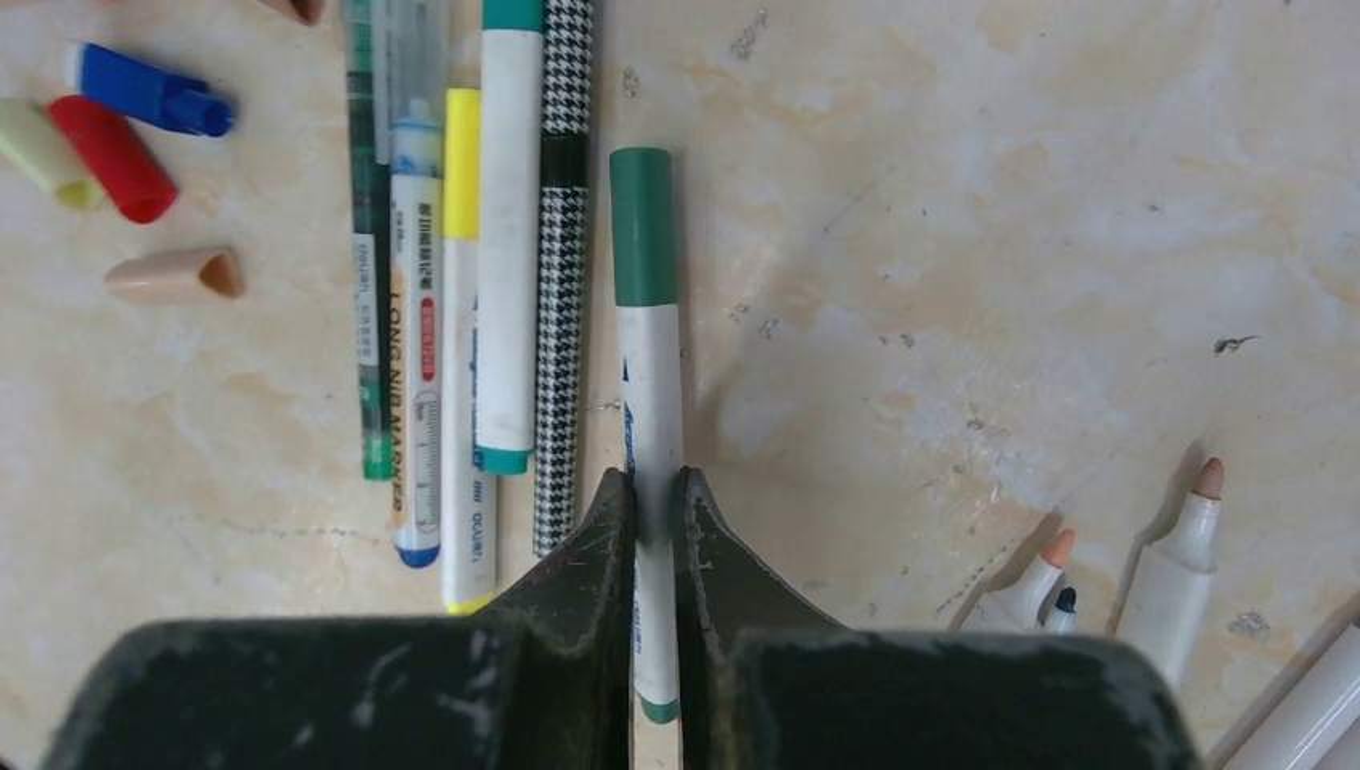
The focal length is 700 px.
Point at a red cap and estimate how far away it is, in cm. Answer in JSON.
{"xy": [106, 143], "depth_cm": 16.6}
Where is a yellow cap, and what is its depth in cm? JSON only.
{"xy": [465, 97], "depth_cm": 14.2}
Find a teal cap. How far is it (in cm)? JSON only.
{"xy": [639, 164], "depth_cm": 13.4}
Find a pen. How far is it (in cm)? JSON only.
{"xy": [408, 183], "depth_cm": 14.7}
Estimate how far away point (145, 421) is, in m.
0.19
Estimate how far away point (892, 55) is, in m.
0.13
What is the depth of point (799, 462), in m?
0.15
